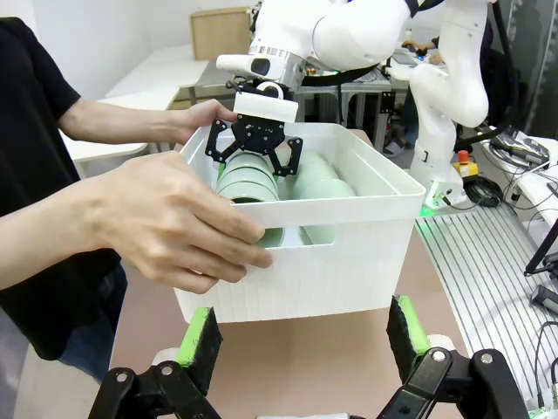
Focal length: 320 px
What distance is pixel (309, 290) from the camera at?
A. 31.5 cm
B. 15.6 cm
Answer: A
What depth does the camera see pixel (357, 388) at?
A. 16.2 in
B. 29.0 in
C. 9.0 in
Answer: A
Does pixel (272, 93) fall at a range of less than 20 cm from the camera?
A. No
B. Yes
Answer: A
